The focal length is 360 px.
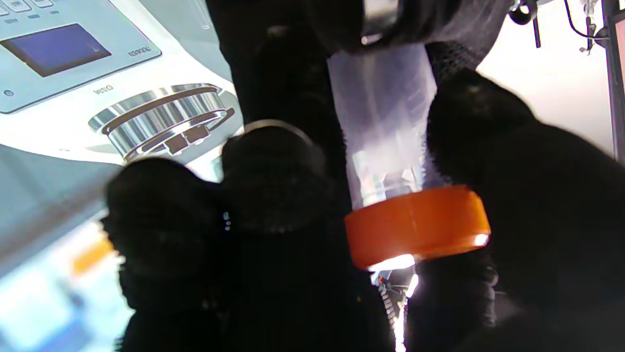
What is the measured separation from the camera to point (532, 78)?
3366 millimetres

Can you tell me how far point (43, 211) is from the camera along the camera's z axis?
20.79 inches

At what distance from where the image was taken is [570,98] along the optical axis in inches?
128.65

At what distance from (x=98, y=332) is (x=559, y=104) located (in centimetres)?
403.4

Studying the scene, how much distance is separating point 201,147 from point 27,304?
401mm

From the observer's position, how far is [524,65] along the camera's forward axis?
3.347 meters

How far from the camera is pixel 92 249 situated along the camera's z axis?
0.566 meters

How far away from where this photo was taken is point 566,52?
121.63 inches

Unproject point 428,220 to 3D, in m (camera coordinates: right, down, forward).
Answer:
(0.029, 0.011, 0.087)

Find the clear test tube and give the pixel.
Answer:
(387, 124)

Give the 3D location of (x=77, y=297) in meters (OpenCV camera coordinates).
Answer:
(-0.331, 0.173, 0.534)

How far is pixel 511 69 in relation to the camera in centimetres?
343.3

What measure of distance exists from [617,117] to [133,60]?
0.964 meters

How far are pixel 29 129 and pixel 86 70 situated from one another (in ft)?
0.463

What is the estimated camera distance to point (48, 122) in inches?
22.04

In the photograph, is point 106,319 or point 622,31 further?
point 622,31

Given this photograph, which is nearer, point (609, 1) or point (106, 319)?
point (106, 319)

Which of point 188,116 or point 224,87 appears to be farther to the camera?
point 224,87
